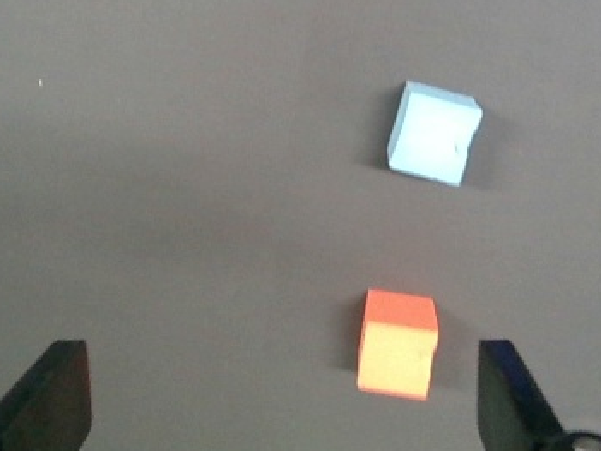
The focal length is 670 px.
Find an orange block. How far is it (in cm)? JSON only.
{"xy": [399, 340], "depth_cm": 56.2}
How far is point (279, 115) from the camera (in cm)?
58.7
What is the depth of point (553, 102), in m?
0.566
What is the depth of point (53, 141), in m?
0.610
